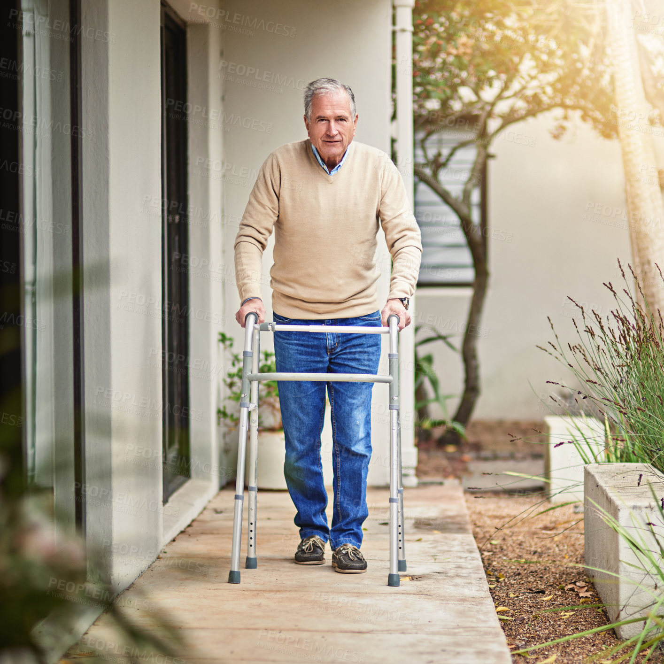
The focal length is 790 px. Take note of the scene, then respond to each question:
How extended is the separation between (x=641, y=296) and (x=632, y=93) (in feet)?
4.26

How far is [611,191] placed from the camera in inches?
279

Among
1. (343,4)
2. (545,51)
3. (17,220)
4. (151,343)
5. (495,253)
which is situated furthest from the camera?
(495,253)

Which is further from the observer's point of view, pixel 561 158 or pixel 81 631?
pixel 561 158

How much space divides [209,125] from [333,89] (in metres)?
1.53

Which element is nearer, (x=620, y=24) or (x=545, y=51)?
(x=620, y=24)

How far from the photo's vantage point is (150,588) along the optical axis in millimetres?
2621

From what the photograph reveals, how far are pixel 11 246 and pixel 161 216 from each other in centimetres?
129

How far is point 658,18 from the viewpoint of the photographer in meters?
5.93

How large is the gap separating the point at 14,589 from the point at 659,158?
690 centimetres

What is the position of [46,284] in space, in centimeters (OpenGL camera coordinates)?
(-75, 12, -208)

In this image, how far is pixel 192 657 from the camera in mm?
2014

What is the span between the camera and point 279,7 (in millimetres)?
4324

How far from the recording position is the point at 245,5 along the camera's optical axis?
14.2 feet

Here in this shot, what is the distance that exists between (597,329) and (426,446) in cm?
176

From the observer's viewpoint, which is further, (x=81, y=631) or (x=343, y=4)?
(x=343, y=4)

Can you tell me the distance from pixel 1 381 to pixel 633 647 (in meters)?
1.96

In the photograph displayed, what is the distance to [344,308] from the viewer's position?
286 cm

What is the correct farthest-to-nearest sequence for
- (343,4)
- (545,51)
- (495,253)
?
(495,253)
(545,51)
(343,4)

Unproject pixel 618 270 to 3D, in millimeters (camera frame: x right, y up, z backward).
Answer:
(2437, 521, -6691)

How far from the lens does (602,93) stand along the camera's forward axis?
620 cm

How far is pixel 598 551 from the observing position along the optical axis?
2.75m

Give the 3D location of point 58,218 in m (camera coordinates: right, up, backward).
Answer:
(-0.82, 0.34, -2.38)
